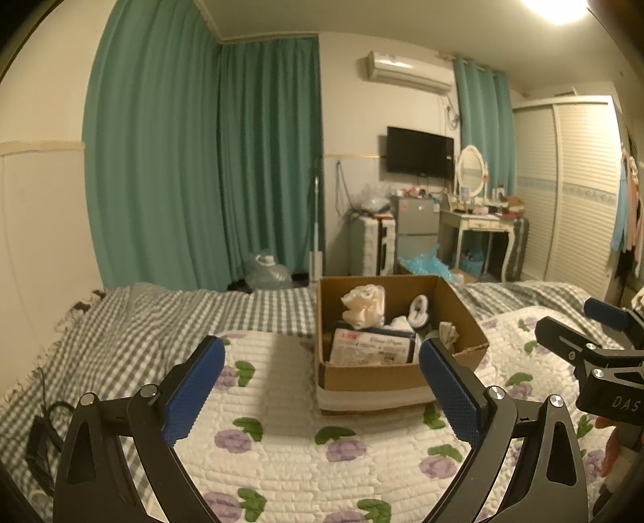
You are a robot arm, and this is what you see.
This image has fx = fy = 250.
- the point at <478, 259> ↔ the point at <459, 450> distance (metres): 2.30
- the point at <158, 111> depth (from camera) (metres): 0.86
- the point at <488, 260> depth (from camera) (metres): 2.25
